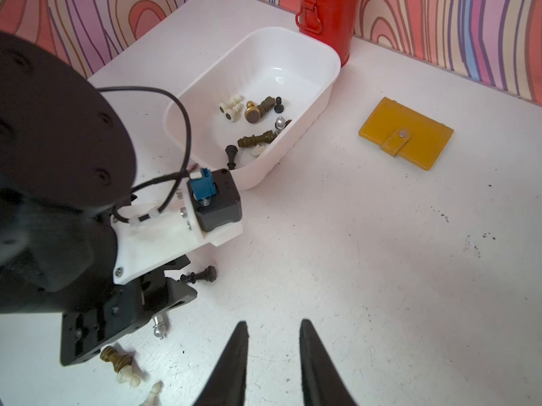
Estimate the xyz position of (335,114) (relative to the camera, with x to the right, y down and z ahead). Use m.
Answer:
(0.106, -0.135, 0.367)

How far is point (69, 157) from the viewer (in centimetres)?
7.9

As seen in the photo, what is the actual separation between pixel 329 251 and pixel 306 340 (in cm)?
21.3

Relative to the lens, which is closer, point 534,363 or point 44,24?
point 534,363

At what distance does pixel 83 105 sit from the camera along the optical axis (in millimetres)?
90

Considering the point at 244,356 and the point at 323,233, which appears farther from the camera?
the point at 323,233

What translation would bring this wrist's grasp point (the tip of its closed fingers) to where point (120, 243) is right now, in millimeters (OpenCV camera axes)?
(-103, -25, 59)

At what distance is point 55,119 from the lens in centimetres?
7.8

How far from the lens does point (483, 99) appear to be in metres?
0.345

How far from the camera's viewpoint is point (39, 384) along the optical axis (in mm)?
261

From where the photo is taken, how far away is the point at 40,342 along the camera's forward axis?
27.9 centimetres

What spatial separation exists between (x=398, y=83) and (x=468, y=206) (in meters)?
0.217

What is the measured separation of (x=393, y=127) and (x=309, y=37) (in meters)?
0.178

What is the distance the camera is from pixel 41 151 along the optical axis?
0.072 metres

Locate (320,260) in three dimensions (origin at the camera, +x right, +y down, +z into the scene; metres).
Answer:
(0.061, 0.066, 0.280)

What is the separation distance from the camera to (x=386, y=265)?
26.9cm

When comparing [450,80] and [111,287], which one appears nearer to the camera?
[111,287]

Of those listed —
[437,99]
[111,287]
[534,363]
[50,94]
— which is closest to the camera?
[50,94]

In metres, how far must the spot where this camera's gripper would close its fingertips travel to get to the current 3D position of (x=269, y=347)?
0.183

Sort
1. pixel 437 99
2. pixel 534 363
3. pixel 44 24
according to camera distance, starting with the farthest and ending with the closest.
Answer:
pixel 44 24 → pixel 437 99 → pixel 534 363

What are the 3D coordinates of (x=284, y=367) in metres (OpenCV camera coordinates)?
(0.014, 0.163, 0.241)

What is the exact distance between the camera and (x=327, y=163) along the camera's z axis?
33.3 centimetres

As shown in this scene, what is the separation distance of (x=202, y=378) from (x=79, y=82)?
269 millimetres

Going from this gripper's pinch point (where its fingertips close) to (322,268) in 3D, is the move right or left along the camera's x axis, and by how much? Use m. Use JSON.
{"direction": "right", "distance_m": 0.060}

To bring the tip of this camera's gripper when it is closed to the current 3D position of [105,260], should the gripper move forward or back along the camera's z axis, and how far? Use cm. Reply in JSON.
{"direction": "forward", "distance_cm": 5.4}

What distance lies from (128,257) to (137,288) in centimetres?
2.0

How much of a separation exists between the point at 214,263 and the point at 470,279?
11.81 inches
